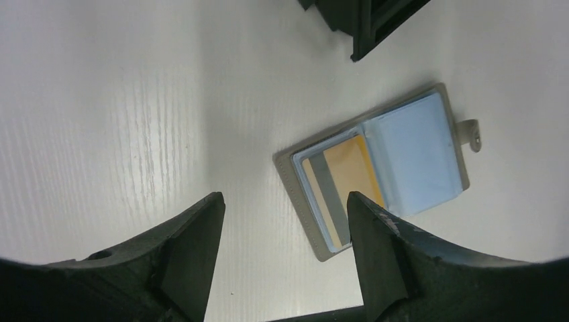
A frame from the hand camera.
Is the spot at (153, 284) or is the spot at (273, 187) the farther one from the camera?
The spot at (273, 187)
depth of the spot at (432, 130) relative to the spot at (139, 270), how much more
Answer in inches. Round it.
Around 7 in
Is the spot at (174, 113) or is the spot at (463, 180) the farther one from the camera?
The spot at (463, 180)
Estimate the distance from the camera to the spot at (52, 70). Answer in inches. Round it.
Around 7 in
